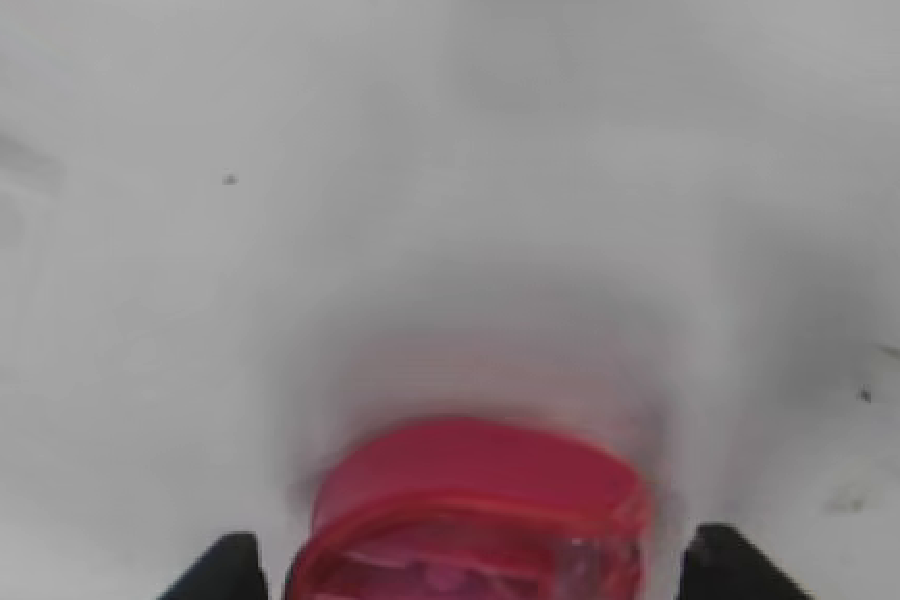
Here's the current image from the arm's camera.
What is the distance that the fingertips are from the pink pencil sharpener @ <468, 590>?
0.6 centimetres
